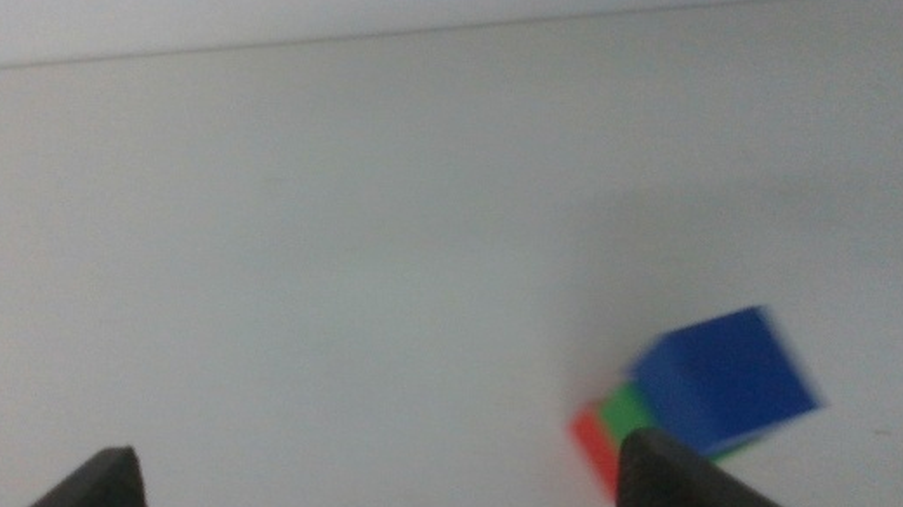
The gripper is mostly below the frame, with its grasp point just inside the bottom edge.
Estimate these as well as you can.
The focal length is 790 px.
Current distance from fingertips to the blue cube? Answer in cm. Tell me briefly.
=> Roughly 25.6 cm.
